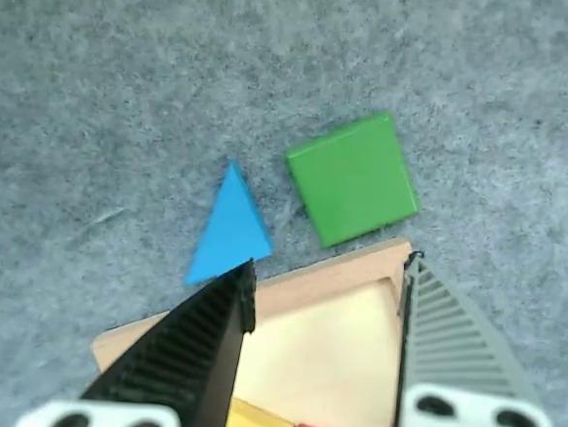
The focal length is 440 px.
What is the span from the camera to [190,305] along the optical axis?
10.7 centimetres

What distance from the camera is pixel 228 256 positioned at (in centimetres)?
15.3

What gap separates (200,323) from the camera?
0.335 ft

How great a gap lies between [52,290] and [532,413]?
15.8cm

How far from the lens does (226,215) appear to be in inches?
5.88

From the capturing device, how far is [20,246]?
162 mm

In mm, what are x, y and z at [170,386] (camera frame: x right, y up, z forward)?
(-21, -33, 83)

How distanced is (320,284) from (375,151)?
49 millimetres

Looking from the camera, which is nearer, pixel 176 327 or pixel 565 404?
pixel 176 327

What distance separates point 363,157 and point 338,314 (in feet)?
0.195

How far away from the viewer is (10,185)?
15.7 cm

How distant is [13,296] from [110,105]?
0.082 m

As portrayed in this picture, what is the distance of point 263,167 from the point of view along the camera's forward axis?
154 mm

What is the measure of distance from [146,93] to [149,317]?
82 mm

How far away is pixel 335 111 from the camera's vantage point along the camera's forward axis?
5.84 inches

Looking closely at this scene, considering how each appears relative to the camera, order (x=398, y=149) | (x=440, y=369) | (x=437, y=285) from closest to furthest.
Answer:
1. (x=440, y=369)
2. (x=437, y=285)
3. (x=398, y=149)

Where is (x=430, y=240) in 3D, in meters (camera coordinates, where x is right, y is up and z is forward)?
(0.053, -0.010, 0.160)

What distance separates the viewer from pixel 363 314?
0.164 m

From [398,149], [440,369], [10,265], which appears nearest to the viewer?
[440,369]

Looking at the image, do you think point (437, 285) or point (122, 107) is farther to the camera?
point (122, 107)

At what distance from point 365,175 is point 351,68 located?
35mm

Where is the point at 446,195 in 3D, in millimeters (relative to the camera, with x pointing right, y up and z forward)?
(57, 6, 156)

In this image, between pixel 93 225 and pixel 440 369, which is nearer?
pixel 440 369
